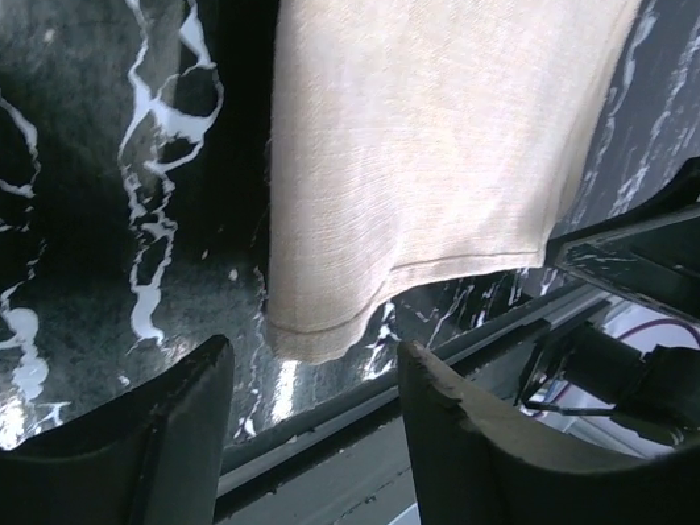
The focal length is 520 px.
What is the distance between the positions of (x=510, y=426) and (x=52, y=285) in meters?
0.110

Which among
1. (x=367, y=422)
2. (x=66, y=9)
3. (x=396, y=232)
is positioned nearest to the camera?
(x=66, y=9)

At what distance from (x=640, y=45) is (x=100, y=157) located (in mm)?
352

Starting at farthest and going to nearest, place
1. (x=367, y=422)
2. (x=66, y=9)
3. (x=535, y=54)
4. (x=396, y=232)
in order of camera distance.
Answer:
(x=367, y=422) > (x=535, y=54) > (x=396, y=232) > (x=66, y=9)

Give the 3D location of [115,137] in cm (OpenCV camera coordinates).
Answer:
(-5.6, -3.0, 12.1)

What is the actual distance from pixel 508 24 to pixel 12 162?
18.9 cm

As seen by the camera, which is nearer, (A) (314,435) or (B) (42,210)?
(B) (42,210)

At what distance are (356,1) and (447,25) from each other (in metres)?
0.066

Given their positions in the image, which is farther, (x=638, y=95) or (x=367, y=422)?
(x=638, y=95)

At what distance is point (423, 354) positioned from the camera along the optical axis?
12.3cm

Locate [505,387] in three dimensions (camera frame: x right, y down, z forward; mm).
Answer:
(138, 111, 460)

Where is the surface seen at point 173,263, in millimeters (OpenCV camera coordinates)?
(-52, 0, 148)

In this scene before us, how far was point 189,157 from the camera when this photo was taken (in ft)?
0.452

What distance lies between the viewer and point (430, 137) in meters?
0.207

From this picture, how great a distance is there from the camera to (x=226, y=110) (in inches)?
5.51

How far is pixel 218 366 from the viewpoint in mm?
117

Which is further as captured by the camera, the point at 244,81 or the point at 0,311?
the point at 244,81

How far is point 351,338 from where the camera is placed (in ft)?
0.532

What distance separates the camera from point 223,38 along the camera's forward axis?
131 mm

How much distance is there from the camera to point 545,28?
0.780ft

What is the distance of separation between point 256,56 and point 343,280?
0.067 metres

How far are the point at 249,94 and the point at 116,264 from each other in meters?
0.059

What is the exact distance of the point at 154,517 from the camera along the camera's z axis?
7.3 centimetres
